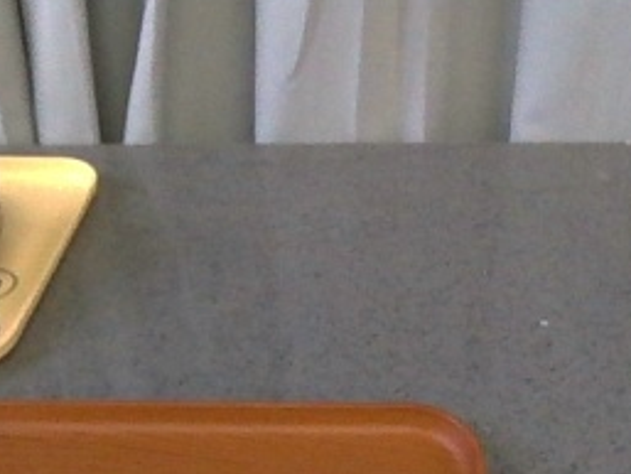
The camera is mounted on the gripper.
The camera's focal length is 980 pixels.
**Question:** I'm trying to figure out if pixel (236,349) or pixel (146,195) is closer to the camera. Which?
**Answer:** Pixel (236,349)

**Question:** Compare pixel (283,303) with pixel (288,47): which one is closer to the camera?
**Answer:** Pixel (283,303)

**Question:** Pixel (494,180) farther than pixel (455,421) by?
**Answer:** 8.7 inches

